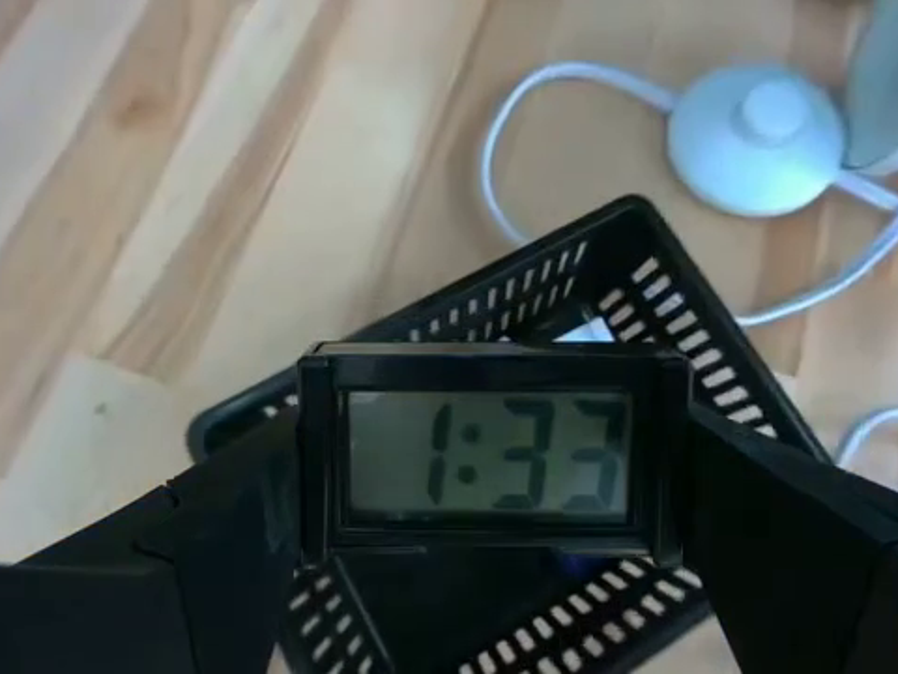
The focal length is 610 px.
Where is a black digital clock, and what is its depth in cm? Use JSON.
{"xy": [500, 442], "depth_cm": 9.4}
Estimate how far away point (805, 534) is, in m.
0.07
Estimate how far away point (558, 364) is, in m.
0.09
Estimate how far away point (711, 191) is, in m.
0.24
